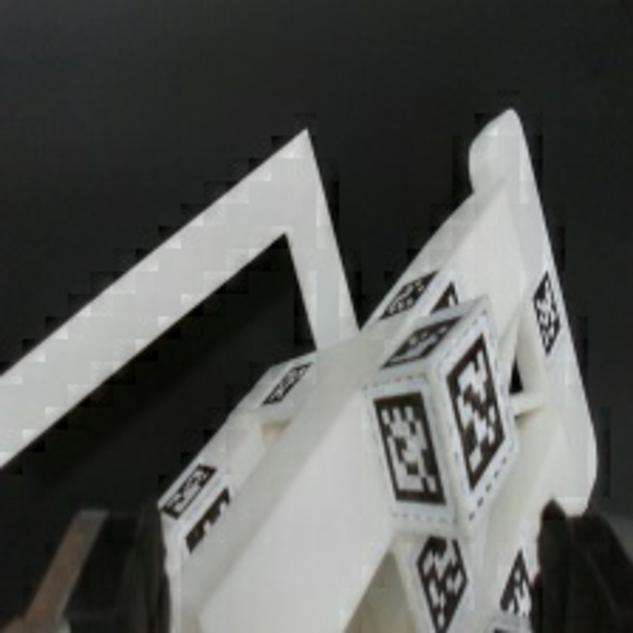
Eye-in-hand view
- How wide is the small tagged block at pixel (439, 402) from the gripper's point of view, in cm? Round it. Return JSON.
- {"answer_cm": 4}
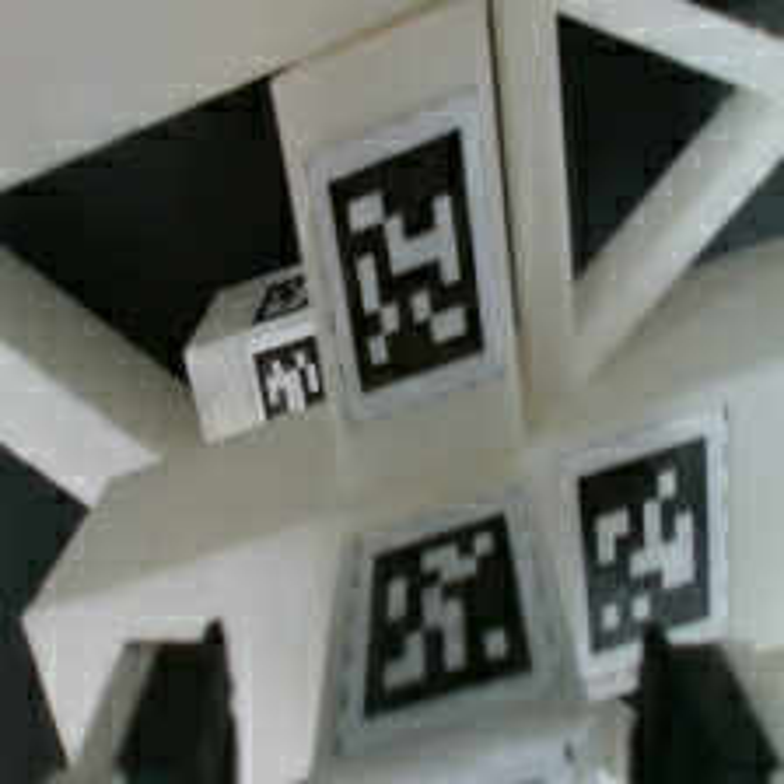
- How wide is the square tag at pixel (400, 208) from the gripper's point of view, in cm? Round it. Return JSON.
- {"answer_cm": 3}
